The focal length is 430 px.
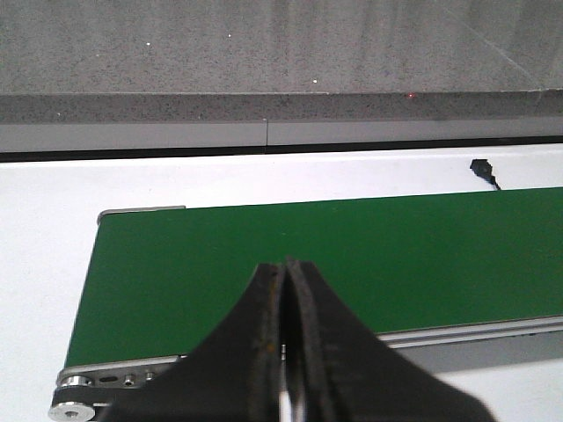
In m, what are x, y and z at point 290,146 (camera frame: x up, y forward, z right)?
(0.065, 0.615, 0.012)

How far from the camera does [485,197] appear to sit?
0.449 m

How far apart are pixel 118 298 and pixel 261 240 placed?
126 mm

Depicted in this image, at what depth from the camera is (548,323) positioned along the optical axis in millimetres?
339

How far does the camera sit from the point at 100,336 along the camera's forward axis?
1.017ft

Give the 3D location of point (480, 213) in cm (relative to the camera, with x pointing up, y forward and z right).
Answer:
(-2.1, 42.9, 19.6)

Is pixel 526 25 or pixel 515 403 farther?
pixel 526 25

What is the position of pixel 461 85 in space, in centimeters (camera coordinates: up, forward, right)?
(14.3, 58.6, 24.1)

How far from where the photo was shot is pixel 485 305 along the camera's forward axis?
0.344 m

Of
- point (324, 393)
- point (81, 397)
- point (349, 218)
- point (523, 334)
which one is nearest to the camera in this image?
point (324, 393)

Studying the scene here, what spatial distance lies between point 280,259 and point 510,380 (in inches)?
8.56

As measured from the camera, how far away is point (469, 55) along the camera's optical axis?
666 millimetres

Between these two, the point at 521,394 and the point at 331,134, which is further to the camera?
the point at 331,134

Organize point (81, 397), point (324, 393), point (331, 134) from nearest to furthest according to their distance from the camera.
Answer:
point (324, 393)
point (81, 397)
point (331, 134)

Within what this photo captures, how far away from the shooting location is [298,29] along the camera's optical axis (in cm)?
71.6

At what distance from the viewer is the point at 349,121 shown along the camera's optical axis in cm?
60.1

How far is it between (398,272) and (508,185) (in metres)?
0.306

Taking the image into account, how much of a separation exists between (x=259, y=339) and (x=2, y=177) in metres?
0.576

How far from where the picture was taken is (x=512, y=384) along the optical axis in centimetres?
36.1

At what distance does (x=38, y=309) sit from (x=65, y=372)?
0.138 metres

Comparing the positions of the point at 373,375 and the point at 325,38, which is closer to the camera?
the point at 373,375

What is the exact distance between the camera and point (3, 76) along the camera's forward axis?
534 millimetres

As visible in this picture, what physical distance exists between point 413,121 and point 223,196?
29.4 cm
